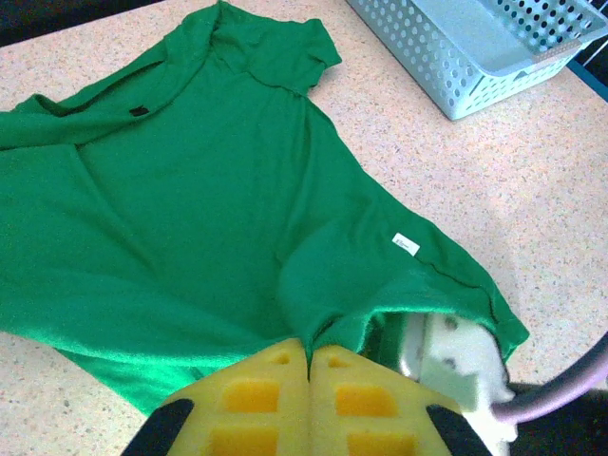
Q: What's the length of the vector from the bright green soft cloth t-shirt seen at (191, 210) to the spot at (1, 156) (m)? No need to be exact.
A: 0.19 metres.
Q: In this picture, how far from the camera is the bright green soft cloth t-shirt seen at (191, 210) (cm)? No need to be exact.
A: 36 centimetres.
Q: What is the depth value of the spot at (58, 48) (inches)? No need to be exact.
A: 17 inches.
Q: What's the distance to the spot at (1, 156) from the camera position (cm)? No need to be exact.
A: 35 centimetres.
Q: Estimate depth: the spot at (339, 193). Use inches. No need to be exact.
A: 15 inches.
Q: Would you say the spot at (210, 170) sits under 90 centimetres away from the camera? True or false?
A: True.
